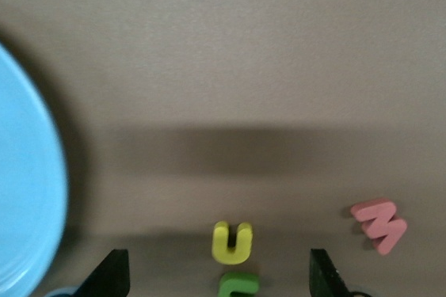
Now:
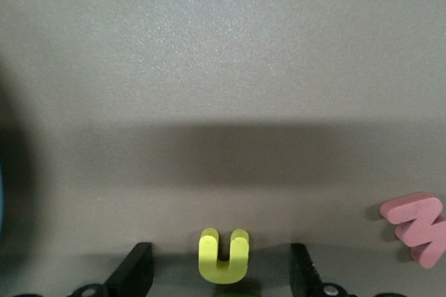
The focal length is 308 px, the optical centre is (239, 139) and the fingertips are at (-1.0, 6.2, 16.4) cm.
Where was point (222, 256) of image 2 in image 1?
[230, 242]
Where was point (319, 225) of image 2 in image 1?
[305, 219]
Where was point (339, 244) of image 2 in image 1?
[320, 235]
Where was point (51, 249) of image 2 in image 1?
[101, 226]
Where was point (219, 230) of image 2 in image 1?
[229, 222]
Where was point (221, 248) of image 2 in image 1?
[230, 236]
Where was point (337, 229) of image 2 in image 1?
[318, 223]
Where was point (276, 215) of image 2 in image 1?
[273, 211]
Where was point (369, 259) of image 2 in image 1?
[341, 247]
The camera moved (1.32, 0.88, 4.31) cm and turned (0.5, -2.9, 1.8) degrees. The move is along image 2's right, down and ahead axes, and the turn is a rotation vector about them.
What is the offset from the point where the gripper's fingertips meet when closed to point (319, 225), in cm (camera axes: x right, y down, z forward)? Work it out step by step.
In image 1: (305, 219)
Lens distortion: small
With the camera's turn undone = (305, 219) rotated by (-0.5, 2.9, -1.8) degrees = (324, 221)
Shift in x = 324 - 319 = 5 px, too small to triangulate
Depth by eye ≈ 14.5 cm
Right of the camera = (x - centre x) · depth / focal length = (319 - 239) · 14.5 / 308 = 3.8 cm
Down from the camera = (y - centre y) · depth / focal length = (225 - 139) · 14.5 / 308 = 4.0 cm
Offset = (right, down, depth) - fingertips = (3.8, 4.0, 14.5) - (-1.0, 6.2, 16.4) = (4.8, -2.2, -1.9) cm
Is that point where the fingertips would close? no
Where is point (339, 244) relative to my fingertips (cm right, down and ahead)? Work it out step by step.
In image 1: (320, 235)
Lens distortion: small
With the camera's turn undone = (320, 235) rotated by (-0.5, 2.9, -1.8) degrees = (340, 237)
Shift in y = 237 - 244 = -7 px, too small to triangulate
Depth by eye ≈ 14.7 cm
Right of the camera = (x - centre x) · depth / focal length = (339 - 239) · 14.7 / 308 = 4.8 cm
Down from the camera = (y - centre y) · depth / focal length = (244 - 139) · 14.7 / 308 = 5.0 cm
Offset = (right, down, depth) - fingertips = (4.8, 5.0, 14.7) - (-1.0, 6.2, 16.4) = (5.8, -1.2, -1.7) cm
Is that point where the fingertips would close? no
